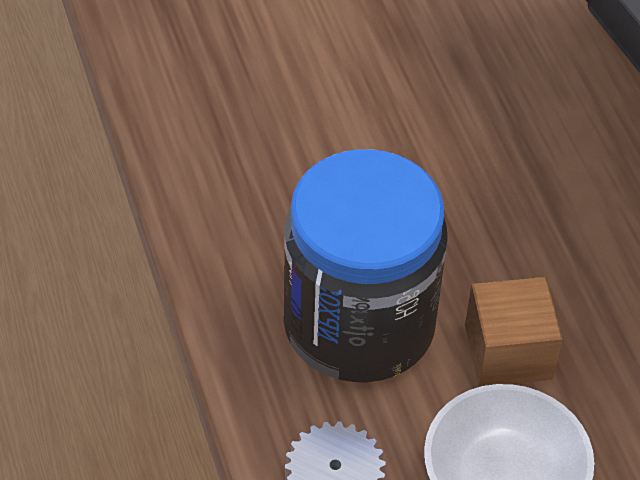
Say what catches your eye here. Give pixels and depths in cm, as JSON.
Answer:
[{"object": "block", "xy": [513, 331], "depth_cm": 80.0}]

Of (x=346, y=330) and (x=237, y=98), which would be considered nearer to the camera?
(x=346, y=330)

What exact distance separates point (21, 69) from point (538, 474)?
3.613ft

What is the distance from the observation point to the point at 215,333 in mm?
839

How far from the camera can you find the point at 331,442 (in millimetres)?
787

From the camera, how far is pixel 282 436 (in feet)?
2.64

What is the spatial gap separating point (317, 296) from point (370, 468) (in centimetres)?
8.2

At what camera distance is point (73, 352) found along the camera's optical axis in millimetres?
1564

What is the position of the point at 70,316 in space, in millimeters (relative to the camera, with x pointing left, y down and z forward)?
(231, 71, 1587)

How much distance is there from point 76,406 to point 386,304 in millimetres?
810

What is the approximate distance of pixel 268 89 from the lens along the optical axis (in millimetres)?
937

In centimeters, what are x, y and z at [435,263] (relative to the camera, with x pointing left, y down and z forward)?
(-5.2, 1.1, 77.3)

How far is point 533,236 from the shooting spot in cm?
88.0

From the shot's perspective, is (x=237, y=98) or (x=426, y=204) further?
(x=237, y=98)

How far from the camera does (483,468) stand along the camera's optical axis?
792 mm

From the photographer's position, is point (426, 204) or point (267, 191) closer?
point (426, 204)

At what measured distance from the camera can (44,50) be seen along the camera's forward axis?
1.79 meters

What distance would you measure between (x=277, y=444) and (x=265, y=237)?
0.12 metres
